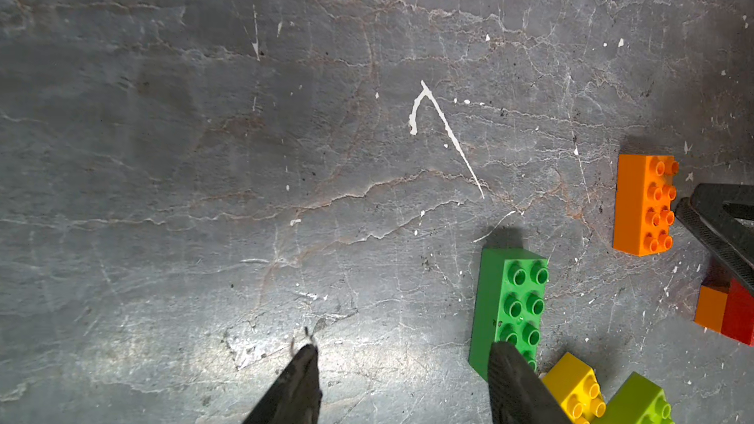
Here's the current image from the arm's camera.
Question: in this photo, which way does the orange brick at (646, 191) have to slide to end up at the green lego brick at (514, 275): right or left?
Answer: left

Question: width of the orange brick at (646, 191) more than 0.02 meters?
Answer: yep

Question: Direction in the image for moving the orange brick at (646, 191) to the green lego brick at (514, 275)? Answer up or down.
Answer: down

